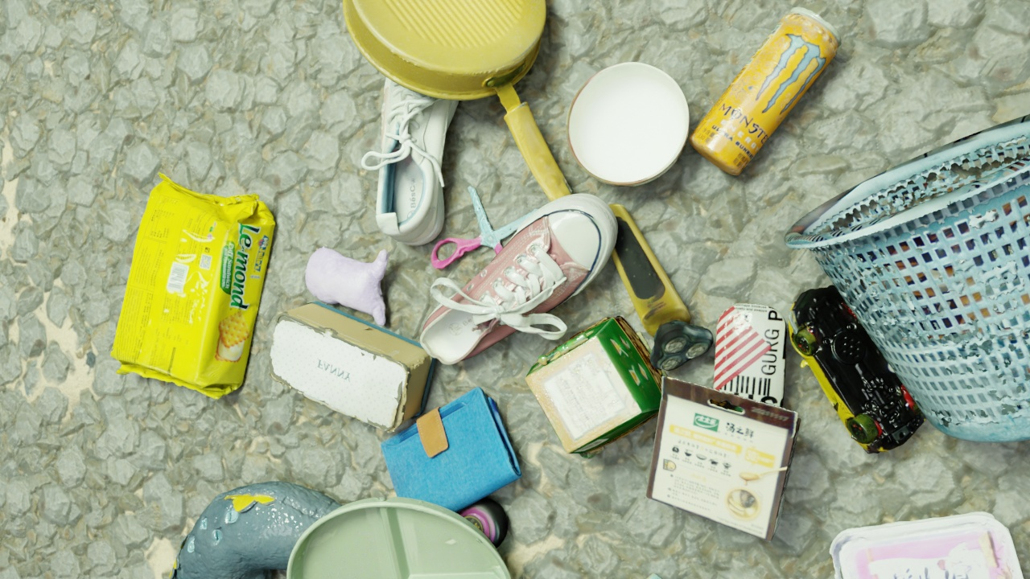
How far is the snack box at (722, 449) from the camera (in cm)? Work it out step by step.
Edges: (654, 439), (788, 476)
Physical span ≈ 12.0 cm
Apparent span = sqrt((788 - 654)^2 + (476 - 439)^2) = 139 px
Focal length ≈ 740 px
Distance = focal length * physical span / apparent span = 740 * 12.0 / 139 = 63.9 cm
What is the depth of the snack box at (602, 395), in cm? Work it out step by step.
Edges: (545, 414), (649, 354)
Physical span ≈ 11.2 cm
Apparent span = sqrt((649 - 545)^2 + (414 - 354)^2) = 120 px
Distance = focal length * physical span / apparent span = 740 * 11.2 / 120 = 69.1 cm
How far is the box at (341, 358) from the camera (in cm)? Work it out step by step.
Edges: (273, 333), (425, 397)
Physical span ≈ 17.6 cm
Apparent span = sqrt((425 - 273)^2 + (397 - 333)^2) = 165 px
Distance = focal length * physical span / apparent span = 740 * 17.6 / 165 = 78.9 cm
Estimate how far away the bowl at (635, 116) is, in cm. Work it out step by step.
Edges: (628, 62), (628, 185)
Physical span ≈ 11.7 cm
Apparent span = 185 - 62 = 123 px
Distance = focal length * physical span / apparent span = 740 * 11.7 / 123 = 70.4 cm
